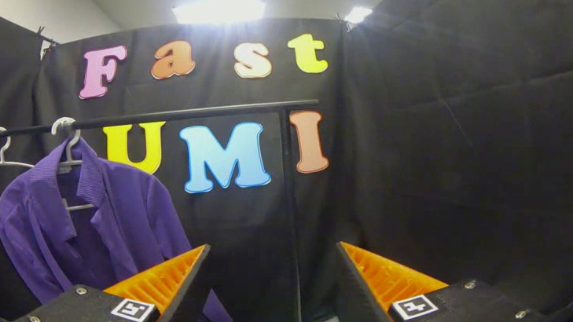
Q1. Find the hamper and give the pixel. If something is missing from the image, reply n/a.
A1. n/a

